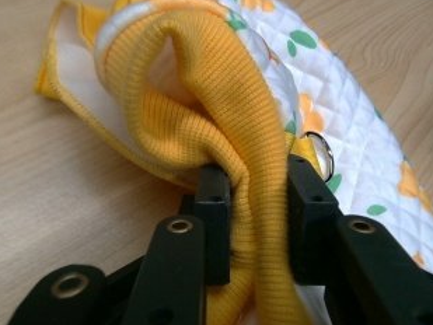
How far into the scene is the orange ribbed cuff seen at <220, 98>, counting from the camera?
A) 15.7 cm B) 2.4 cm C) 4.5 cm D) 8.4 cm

D

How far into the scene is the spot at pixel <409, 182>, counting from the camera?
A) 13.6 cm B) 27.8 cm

A

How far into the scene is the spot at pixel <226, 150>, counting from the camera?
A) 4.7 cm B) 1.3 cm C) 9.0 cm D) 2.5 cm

C

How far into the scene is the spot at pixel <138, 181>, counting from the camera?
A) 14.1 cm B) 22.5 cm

A

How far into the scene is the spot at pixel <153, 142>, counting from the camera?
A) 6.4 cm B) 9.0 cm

B

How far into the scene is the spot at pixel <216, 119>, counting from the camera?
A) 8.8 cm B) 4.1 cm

A

